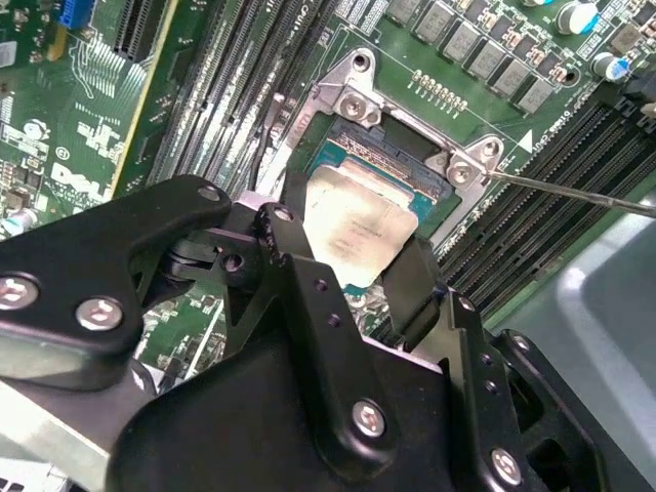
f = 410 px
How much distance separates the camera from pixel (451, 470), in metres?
approx. 0.071 metres
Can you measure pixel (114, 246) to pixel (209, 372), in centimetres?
approx. 3.0 centimetres
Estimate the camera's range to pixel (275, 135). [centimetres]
approx. 14.9 centimetres
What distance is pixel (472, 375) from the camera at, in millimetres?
approx. 88 millimetres
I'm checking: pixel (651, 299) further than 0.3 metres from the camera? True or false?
false
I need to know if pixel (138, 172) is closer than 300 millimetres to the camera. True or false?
true
